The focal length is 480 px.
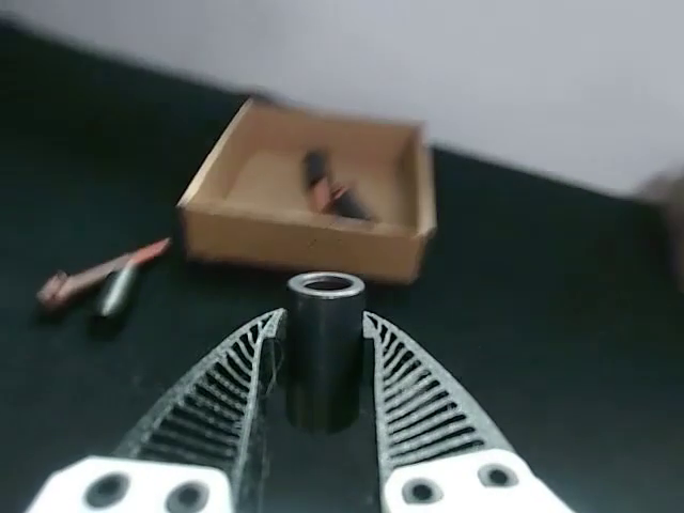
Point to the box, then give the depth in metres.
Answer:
(310, 250), 0.300 metres

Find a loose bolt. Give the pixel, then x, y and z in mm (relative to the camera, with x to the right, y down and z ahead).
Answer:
[117, 291], at (-130, 19, 265)

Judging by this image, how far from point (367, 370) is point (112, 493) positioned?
0.068 m

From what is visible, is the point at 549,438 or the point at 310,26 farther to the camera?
the point at 310,26

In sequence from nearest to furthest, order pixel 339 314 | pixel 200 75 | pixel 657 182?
pixel 339 314, pixel 657 182, pixel 200 75

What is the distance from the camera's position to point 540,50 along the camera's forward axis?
40.0cm

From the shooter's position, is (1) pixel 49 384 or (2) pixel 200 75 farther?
(2) pixel 200 75

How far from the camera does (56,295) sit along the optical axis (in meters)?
0.264

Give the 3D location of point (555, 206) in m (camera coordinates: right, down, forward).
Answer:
(0.168, -0.042, 0.404)

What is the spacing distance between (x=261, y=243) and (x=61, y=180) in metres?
0.184

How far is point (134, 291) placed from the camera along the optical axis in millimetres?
283

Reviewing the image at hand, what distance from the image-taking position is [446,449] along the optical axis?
84 mm

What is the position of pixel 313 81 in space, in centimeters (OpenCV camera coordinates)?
(-4.1, -17.5, 48.3)

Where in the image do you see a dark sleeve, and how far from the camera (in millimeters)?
(323, 353), 121 millimeters

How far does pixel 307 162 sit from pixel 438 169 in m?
0.119

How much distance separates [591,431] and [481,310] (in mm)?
88

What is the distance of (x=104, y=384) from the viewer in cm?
23.4

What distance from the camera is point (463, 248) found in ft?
1.136

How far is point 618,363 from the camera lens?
27.4cm

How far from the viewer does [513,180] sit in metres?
0.434
